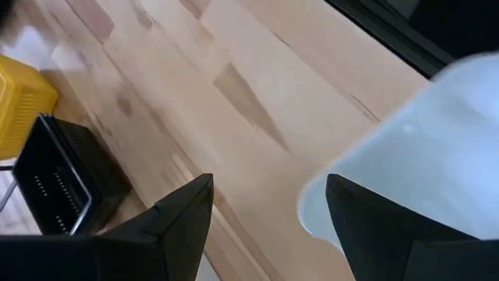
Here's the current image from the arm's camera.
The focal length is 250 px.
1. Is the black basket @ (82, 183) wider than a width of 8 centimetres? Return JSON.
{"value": true}
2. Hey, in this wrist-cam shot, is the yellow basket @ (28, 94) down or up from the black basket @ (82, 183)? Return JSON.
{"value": "up"}
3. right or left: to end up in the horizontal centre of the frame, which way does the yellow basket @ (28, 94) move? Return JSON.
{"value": "right"}
